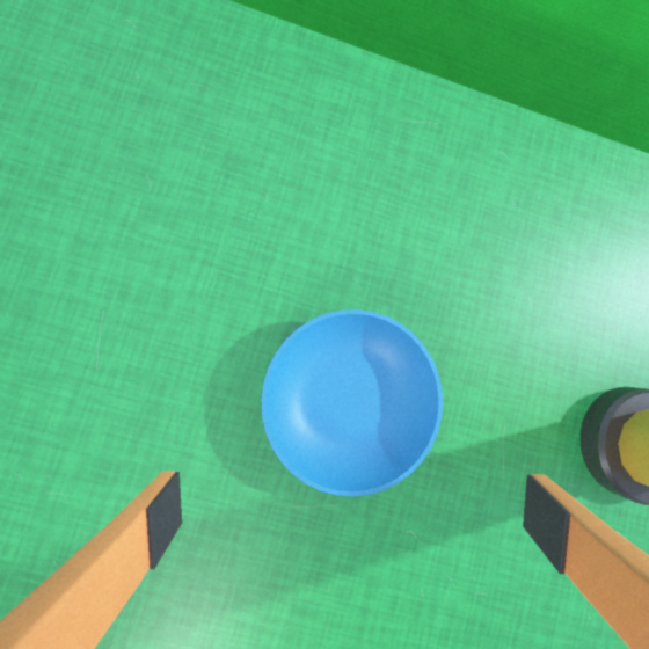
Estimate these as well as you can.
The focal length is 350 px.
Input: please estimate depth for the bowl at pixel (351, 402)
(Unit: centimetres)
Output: ~26.5 cm
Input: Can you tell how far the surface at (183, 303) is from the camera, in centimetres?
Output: ~26.1 cm
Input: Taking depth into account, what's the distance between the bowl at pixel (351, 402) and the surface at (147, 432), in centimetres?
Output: ~14.9 cm
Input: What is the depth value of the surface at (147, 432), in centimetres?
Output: ~25.1 cm
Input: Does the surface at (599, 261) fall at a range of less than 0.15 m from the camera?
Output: no
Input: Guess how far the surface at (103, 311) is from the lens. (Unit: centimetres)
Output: ~25.4 cm
